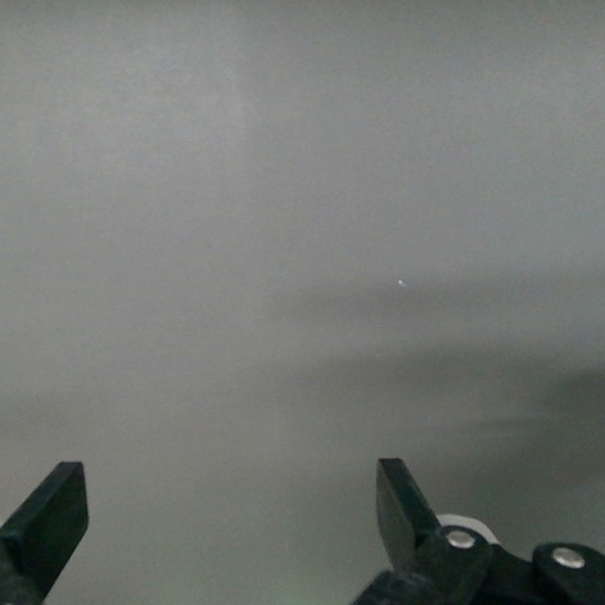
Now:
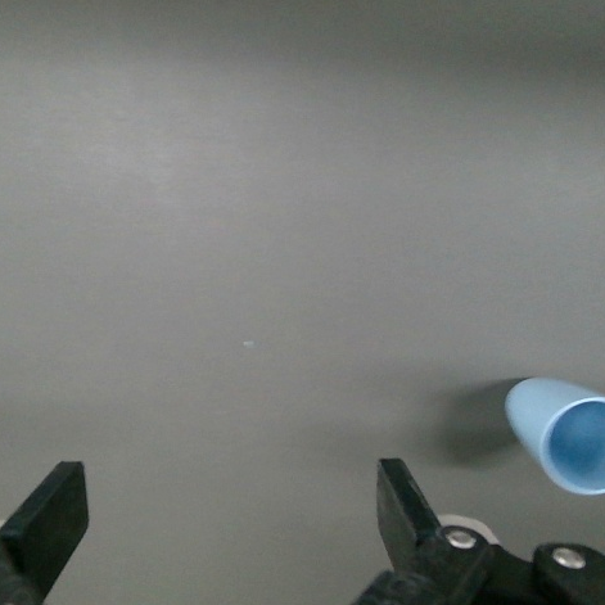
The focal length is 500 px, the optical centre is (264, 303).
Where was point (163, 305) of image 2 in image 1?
[308, 255]
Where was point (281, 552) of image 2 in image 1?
[448, 479]
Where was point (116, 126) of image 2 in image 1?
[236, 69]
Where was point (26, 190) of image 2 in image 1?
[145, 154]
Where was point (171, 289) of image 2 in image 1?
[315, 237]
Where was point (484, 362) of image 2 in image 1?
out of view
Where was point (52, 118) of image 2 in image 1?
[163, 70]
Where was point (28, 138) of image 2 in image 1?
[140, 95]
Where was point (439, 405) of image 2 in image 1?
[599, 315]
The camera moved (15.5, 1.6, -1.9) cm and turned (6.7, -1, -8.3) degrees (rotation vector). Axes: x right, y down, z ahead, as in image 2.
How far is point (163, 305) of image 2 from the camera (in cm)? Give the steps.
Same point in image 1: (308, 255)
Lens distortion: small
With the camera's turn undone = (308, 255) rotated by (-6.7, 1, 8.3) degrees = (319, 321)
Parallax in x = 319 - 163 = 156 px
Pixels from centre = 319 - 264 = 55 px
Depth = (focal length * move right - pixels from centre * move ahead) / parallax = (500 * 15.5 - 55 * (-1.9)) / 156 = (7750 - (-104.5)) / 156 = 7854.5 / 156 = 50.3 cm
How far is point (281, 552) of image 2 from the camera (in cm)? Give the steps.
Same point in image 1: (448, 479)
Lens distortion: small
With the camera's turn undone = (448, 479) rotated by (-6.7, 1, 8.3) degrees = (435, 577)
Parallax in x = 435 - 281 = 154 px
Pixels from centre = 435 - 264 = 171 px
Depth = (focal length * move right - pixels from centre * move ahead) / parallax = (500 * 15.5 - 171 * (-1.9)) / 154 = (7750 - (-324.9)) / 154 = 8074.9 / 154 = 52.4 cm
